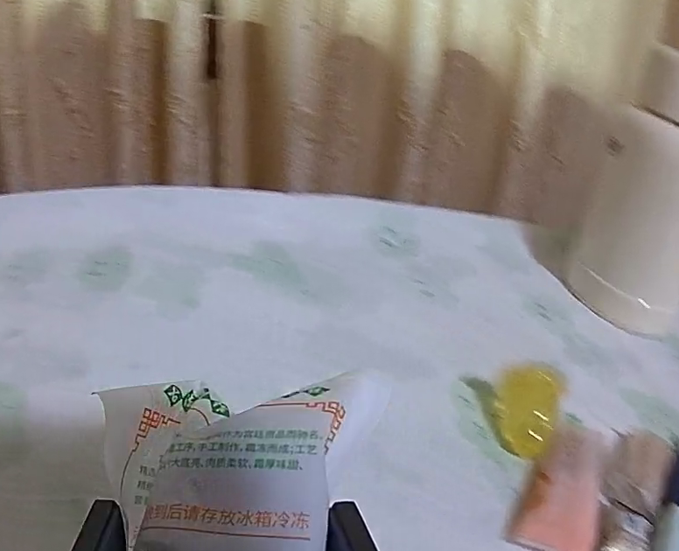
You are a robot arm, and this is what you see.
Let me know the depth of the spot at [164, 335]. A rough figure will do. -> Approximately 0.31 m.
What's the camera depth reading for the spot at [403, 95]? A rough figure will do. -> 0.87 m or so.
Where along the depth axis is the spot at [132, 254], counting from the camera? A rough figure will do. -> It's roughly 0.39 m from the lens.
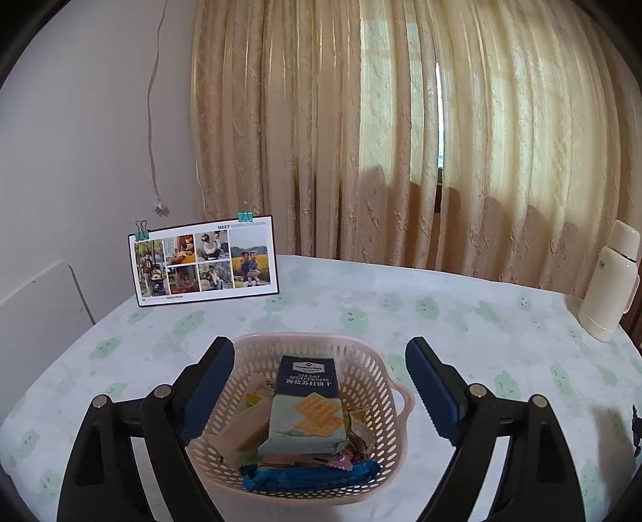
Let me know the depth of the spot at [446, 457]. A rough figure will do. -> Approximately 0.17 m.
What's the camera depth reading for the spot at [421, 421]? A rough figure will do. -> 0.21 m or so.
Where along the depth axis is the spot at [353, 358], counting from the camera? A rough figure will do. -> It's roughly 0.23 m from the lens.
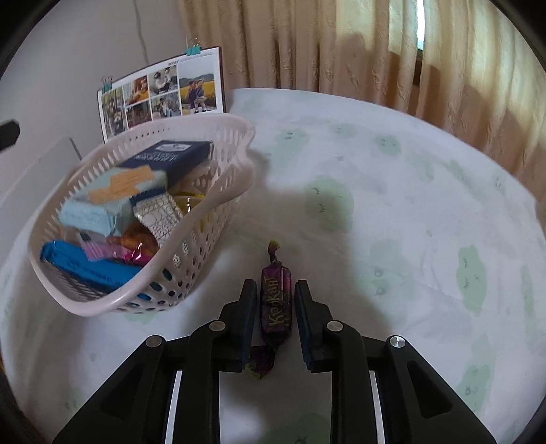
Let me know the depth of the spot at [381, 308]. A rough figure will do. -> Approximately 0.11 m.
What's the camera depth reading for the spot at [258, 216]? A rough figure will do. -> 0.17 m or so.
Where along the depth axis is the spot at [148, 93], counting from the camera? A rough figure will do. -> It's roughly 0.28 m from the lens.
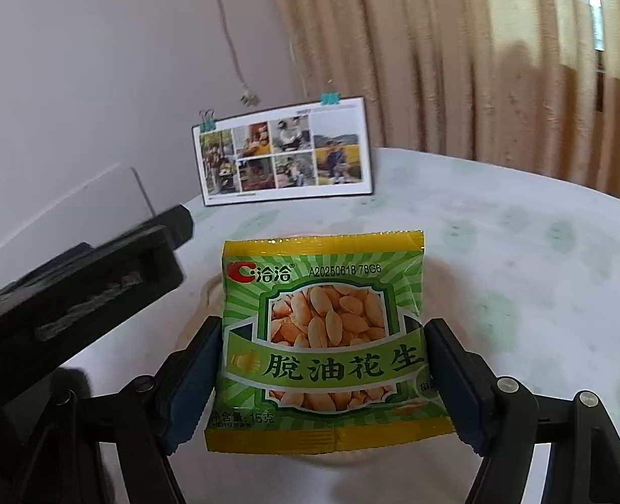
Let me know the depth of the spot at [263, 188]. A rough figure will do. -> Approximately 0.48 m.
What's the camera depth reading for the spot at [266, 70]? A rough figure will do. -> 1.02 m or so.
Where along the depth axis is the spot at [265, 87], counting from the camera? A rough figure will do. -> It's roughly 1.06 m from the lens.
